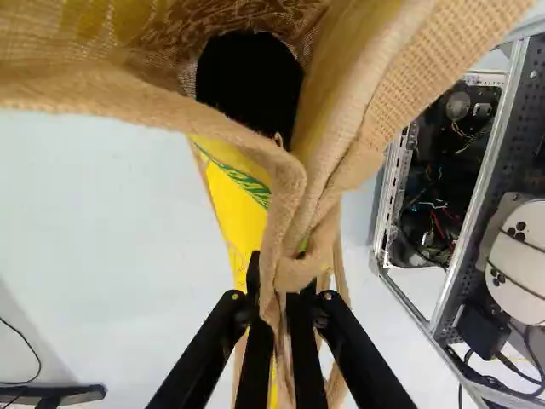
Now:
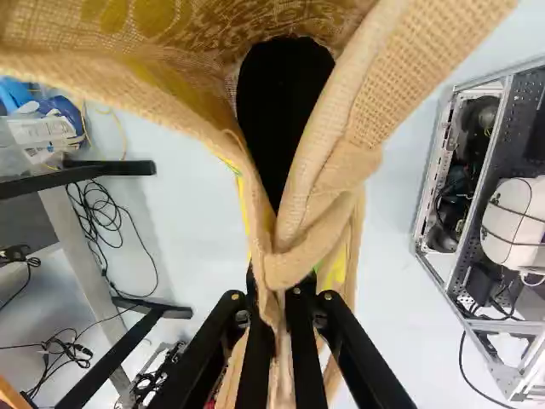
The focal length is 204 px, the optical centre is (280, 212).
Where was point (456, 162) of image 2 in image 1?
[415, 163]
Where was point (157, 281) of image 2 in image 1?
[40, 364]
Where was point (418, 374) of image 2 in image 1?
hidden
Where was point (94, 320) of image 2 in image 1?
out of view
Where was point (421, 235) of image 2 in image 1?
[383, 250]
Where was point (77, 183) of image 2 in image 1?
out of view
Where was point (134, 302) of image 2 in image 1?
[14, 394]
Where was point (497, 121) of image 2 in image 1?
[501, 114]
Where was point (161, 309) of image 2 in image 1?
[56, 397]
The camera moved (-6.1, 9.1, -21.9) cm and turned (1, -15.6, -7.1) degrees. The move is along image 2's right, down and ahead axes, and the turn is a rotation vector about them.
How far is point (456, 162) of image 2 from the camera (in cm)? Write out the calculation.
Match in image 1: (415, 163)
Lens distortion: small
Without the rotation = (415, 163) rotated by (-1, 15.6, 7.1) degrees = (522, 179)
Shift in x = 522 − 456 = 66 px
Pixels from centre = 522 − 280 = 242 px
Depth = (focal length × move right − pixels from centre × move ahead) / shift = (204 × (-6.1) − 242 × (-21.9)) / 66 = (-1244.4 − (-5299.8)) / 66 = 4055.4 / 66 = 61.4 cm
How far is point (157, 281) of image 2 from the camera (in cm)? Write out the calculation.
Match in image 1: (40, 364)
Lens distortion: too large to triangulate
Depth by eye ≈ 120.5 cm
